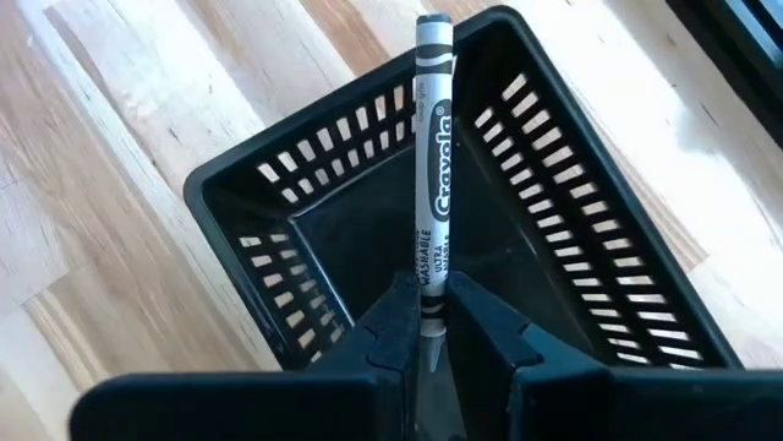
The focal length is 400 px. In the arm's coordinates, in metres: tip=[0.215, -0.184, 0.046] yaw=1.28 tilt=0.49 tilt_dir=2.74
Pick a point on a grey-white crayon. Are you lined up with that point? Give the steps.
Grey-white crayon: pixel (433, 172)
Spot straight below the gripper: (416, 282)
Error right in the image ~ -0.005 m (as if seen from straight overhead; perspective puts the point's pixel right of the landing spot)
Error up in the image ~ 0.025 m
Image right, in the arm's axes = (cos(yaw), sin(yaw)) = (cos(1.28), sin(1.28)) = (0.287, 0.958)
Image up, in the arm's axes = (-sin(yaw), cos(yaw)) = (-0.958, 0.287)
Move = error right * image right + error up * image up = -0.005 * (0.287, 0.958) + 0.025 * (-0.958, 0.287) = (-0.025, 0.002) m
Target = tip + move = (0.215, -0.184) + (-0.025, 0.002) = (0.190, -0.182) m
Distance to move = sqrt((-0.025)**2 + 0.002**2) = 0.025 m
Lined up (within 0.02 m)? 0.025 >= 0.02, so no
